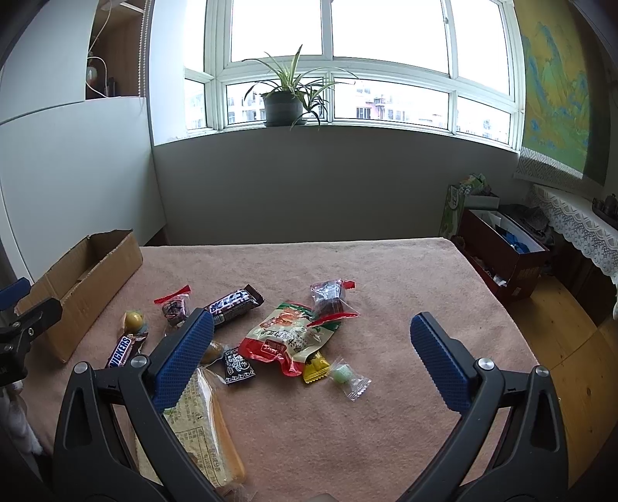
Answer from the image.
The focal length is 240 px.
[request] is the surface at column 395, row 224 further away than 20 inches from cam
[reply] yes
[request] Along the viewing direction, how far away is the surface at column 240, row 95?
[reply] approximately 49.5 inches
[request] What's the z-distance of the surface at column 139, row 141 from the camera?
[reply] approximately 23.8 inches
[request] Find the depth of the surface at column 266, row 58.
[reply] approximately 43.9 inches
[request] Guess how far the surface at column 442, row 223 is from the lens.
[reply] approximately 32.9 inches
